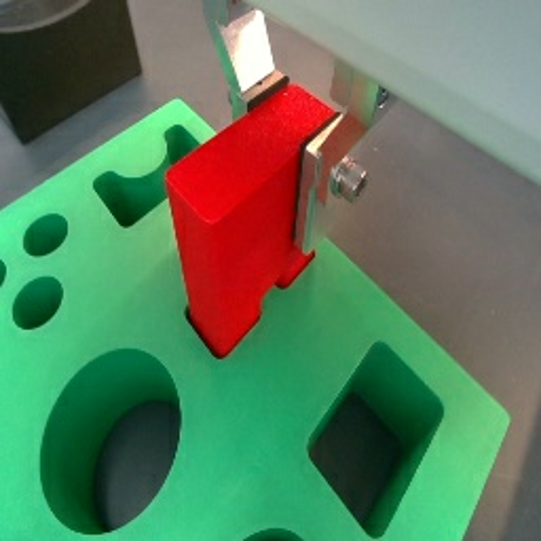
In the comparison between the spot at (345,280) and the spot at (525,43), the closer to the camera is the spot at (525,43).
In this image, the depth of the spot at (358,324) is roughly 0.152 m.
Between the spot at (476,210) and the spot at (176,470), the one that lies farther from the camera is the spot at (476,210).
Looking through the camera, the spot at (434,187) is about 0.265 m away.
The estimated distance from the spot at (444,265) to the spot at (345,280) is 0.111 m.
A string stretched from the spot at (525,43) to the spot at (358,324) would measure 0.108 m.
